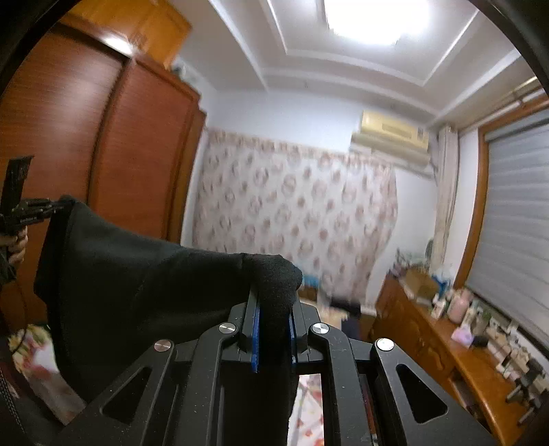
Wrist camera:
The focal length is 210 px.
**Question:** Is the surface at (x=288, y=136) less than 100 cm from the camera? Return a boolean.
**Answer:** False

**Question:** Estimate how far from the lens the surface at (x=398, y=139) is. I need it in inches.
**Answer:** 66.6 in

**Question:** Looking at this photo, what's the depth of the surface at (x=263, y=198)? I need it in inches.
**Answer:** 87.3 in

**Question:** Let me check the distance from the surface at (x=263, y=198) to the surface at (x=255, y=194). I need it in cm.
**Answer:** 9.3 cm

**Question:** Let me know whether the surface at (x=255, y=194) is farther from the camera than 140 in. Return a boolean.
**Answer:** False

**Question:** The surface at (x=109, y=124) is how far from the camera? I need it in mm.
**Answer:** 759 mm

